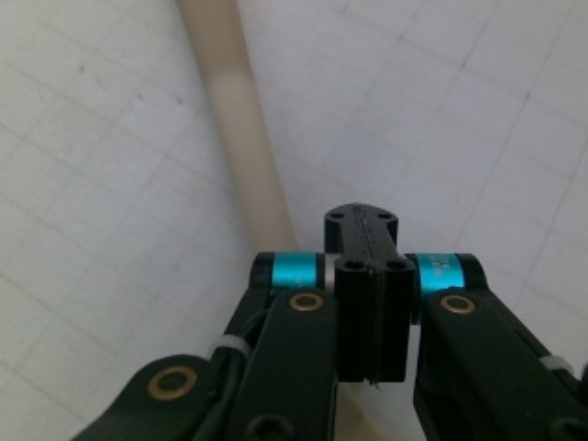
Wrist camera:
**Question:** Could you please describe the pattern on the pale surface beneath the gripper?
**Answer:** A grid of thin, faint lines

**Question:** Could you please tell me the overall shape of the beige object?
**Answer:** Long and narrow, like a strip

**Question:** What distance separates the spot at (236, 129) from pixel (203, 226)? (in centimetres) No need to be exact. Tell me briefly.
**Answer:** It's about 4 cm.

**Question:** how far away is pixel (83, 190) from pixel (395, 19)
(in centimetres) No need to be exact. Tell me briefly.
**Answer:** Looks like 12 cm.

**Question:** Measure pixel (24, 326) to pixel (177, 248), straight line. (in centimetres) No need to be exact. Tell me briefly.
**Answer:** Best guess: 5 cm.

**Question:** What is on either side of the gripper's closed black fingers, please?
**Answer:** Bright blue cylindrical parts

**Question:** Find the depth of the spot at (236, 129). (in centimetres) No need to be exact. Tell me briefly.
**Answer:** 14 cm, roughly.

